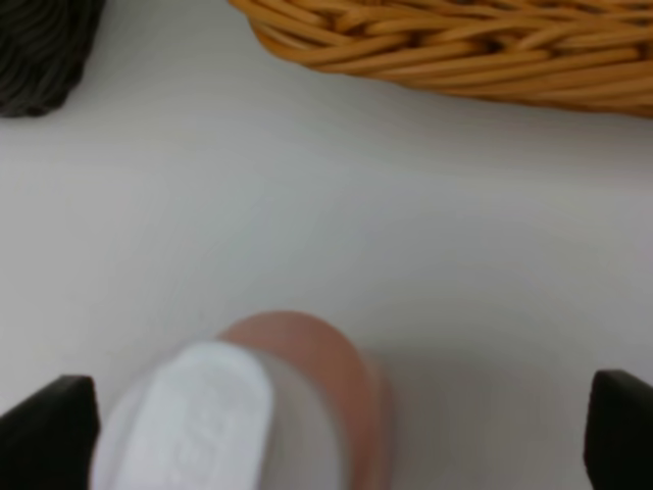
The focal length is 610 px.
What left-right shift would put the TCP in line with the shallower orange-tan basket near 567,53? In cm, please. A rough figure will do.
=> 4 cm right
